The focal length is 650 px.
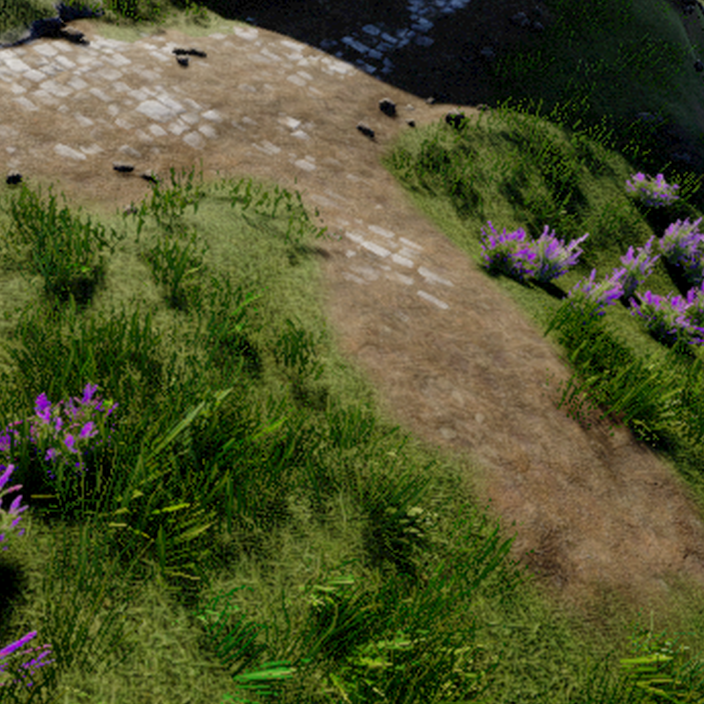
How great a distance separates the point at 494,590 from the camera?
14.8 ft

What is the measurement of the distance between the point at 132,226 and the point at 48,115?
110 inches

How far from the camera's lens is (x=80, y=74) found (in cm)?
842

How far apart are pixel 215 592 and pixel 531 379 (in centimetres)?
364

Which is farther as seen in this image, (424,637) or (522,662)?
(522,662)

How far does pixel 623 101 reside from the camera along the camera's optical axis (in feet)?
39.9

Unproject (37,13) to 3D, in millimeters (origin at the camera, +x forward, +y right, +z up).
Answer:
(8671, -4663, 5056)

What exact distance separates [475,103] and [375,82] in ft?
5.70

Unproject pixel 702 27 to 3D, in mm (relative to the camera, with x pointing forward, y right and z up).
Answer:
(20085, 9947, 9494)

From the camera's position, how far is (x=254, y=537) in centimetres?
405

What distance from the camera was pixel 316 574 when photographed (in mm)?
4059

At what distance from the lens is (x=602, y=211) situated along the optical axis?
1019 centimetres

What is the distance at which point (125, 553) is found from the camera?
140 inches

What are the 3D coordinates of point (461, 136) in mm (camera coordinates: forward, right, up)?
(10683, 1697, 3513)

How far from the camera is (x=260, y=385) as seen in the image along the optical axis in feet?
16.7

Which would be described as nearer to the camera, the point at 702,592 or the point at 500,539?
the point at 500,539

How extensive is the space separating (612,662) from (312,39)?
34.7ft

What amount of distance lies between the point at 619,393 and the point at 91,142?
20.8ft

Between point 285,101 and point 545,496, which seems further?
point 285,101

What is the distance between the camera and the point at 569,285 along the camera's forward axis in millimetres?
8722

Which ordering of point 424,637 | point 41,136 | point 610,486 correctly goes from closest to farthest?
1. point 424,637
2. point 610,486
3. point 41,136

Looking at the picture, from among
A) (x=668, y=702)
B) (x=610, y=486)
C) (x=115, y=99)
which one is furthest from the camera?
(x=115, y=99)

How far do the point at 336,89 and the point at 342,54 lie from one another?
1397 millimetres
